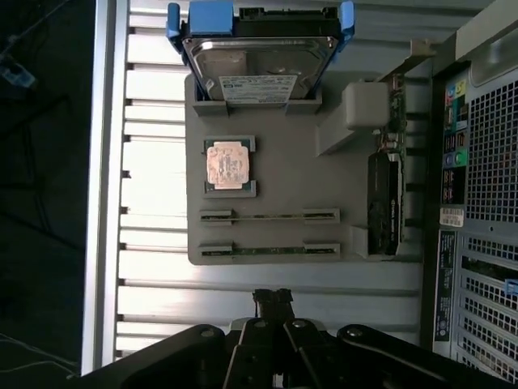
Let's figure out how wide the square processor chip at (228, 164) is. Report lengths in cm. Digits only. 4.3
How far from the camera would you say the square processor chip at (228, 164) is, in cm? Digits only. 33.0
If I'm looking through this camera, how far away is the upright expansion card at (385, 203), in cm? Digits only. 27.9
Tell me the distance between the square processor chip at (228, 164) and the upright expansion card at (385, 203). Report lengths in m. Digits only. 0.156
